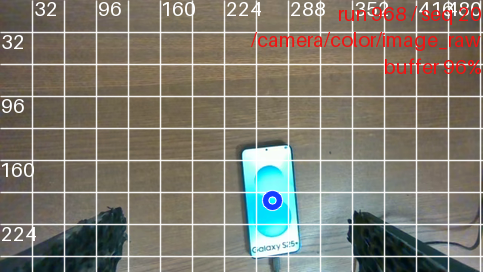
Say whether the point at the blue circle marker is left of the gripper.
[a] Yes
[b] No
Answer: b
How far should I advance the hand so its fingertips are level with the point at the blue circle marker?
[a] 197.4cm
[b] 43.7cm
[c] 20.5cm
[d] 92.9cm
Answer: c
